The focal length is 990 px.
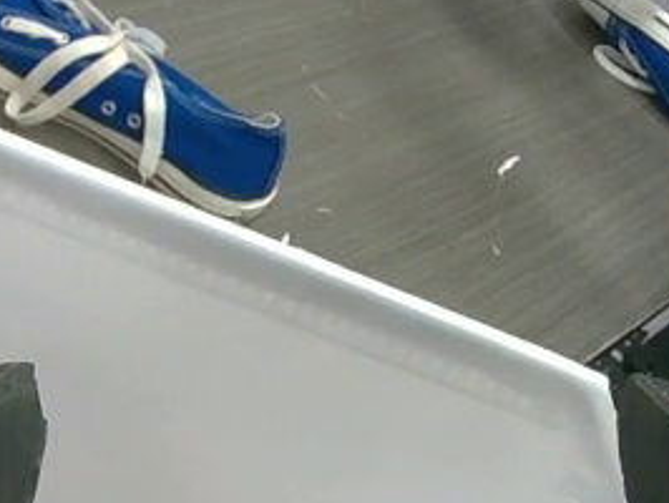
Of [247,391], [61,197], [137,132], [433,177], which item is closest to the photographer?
[61,197]

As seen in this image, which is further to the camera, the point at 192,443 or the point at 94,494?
the point at 94,494

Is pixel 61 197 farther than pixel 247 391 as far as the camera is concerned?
No

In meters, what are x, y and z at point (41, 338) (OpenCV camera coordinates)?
(-0.059, 0.018, 0.202)

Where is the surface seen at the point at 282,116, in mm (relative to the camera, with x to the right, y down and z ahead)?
(-35, -92, 687)

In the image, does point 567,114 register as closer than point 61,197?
No

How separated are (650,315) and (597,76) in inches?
10.27

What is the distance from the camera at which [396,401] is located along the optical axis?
19.8cm

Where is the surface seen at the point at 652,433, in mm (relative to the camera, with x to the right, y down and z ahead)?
(43, 25, 134)

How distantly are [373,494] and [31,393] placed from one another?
9.8cm

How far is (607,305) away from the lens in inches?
27.02

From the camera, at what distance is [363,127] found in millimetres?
710

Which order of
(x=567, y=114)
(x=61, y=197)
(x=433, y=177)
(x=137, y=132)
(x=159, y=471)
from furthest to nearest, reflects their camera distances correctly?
(x=567, y=114) → (x=433, y=177) → (x=137, y=132) → (x=159, y=471) → (x=61, y=197)

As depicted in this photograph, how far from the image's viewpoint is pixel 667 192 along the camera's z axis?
794mm

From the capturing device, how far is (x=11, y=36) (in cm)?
58.4

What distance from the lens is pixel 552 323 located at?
0.656 m

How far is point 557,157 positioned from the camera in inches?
30.30

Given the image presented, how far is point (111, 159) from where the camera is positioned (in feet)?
1.990

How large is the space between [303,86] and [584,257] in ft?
0.771

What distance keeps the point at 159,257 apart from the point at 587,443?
0.091 metres

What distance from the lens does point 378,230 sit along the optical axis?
2.136 ft

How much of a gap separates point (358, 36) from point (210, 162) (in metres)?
0.246

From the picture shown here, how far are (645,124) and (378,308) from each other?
0.719m
